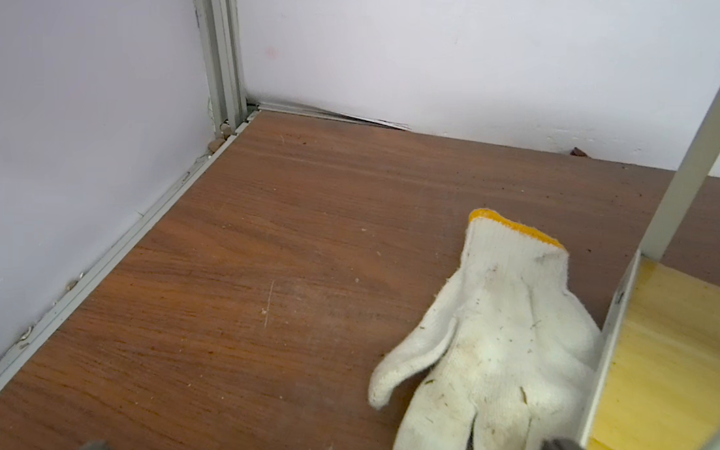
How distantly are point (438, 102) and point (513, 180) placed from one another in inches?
4.64

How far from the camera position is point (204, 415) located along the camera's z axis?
0.216 metres

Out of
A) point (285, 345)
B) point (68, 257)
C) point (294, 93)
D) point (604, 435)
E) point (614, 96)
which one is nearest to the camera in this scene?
point (604, 435)

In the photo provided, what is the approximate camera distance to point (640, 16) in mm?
386

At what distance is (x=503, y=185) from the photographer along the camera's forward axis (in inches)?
15.00

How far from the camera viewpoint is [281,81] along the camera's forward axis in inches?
18.96

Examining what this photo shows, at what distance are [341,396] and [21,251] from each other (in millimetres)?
239

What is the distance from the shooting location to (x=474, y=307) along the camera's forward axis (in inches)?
9.40

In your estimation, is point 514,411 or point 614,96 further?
point 614,96

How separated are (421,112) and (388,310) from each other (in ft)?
0.832

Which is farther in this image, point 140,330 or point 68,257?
point 68,257

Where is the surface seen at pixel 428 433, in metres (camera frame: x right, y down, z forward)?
(0.030, 0.089, 0.206)

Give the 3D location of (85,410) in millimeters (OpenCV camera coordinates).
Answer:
(-139, 88, 213)

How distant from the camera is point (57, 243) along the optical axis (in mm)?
311

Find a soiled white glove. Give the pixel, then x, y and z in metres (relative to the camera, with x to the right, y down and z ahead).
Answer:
[489, 370], at (0.063, 0.067, 0.227)

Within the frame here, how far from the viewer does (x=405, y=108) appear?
1.527 ft

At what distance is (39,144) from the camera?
0.935 feet

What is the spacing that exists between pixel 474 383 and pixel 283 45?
372 millimetres
